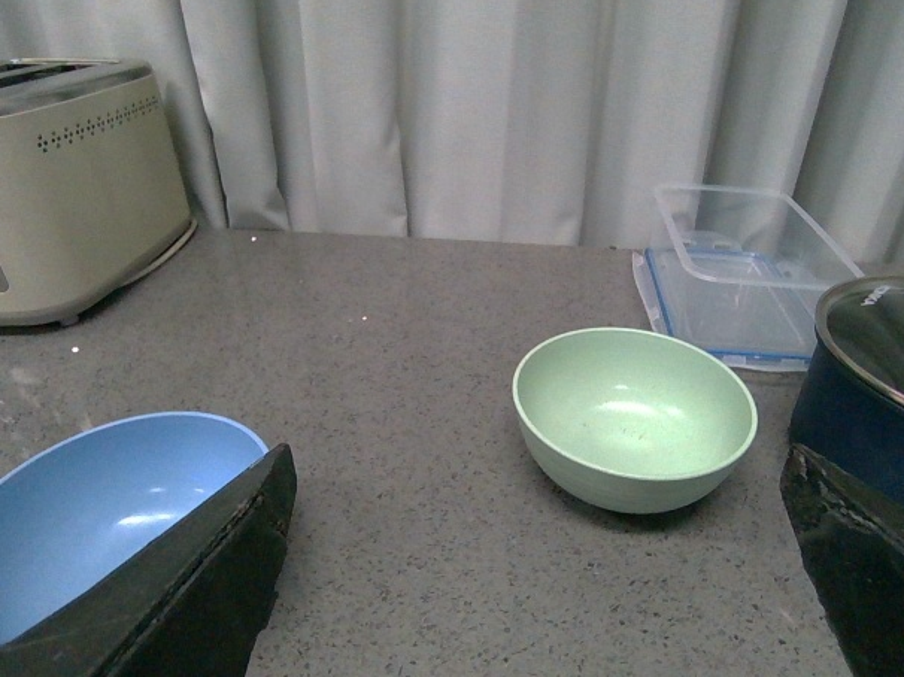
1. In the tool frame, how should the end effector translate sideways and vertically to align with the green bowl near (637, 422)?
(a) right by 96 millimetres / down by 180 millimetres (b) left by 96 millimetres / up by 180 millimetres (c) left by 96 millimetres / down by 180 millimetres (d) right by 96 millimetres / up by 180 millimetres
a
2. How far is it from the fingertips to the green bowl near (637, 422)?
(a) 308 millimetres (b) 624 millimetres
a
